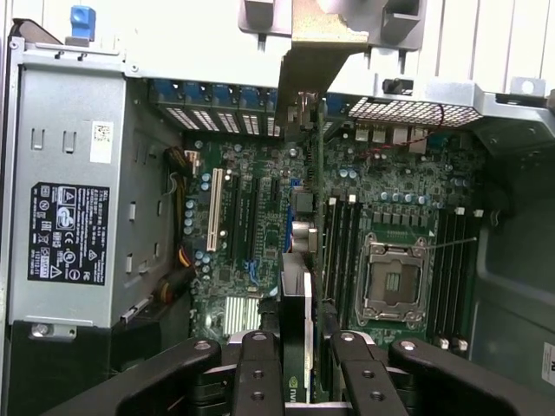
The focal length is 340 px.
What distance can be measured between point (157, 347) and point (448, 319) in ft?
0.993

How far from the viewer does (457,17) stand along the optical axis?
0.385 meters

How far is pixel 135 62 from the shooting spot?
8.32 inches

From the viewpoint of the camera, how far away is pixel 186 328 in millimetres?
342

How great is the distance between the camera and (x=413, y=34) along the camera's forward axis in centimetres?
37.9

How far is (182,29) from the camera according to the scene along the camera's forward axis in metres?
0.376

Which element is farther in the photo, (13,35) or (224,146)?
(224,146)

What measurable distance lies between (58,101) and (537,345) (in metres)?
0.407

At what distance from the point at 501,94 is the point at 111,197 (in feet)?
0.898

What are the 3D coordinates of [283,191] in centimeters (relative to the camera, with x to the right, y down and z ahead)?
(0.7, -2.2, 36.5)

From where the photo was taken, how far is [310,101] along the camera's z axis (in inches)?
4.96

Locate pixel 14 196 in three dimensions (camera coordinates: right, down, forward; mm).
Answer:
(-166, -10, 214)

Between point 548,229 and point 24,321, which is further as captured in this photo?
point 548,229

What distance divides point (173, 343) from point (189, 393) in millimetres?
218

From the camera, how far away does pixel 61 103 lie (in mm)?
214

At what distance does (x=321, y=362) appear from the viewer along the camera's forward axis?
118 millimetres

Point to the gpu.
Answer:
(297,321)

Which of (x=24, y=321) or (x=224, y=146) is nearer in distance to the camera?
(x=24, y=321)
